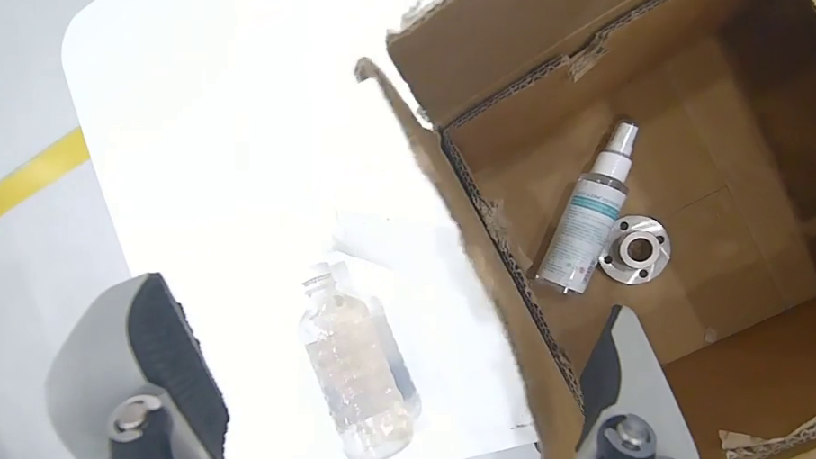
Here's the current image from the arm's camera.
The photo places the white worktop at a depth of forty-one centimetres.
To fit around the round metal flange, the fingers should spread five centimetres.
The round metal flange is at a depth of thirty-five centimetres.
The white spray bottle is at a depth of thirty-three centimetres.
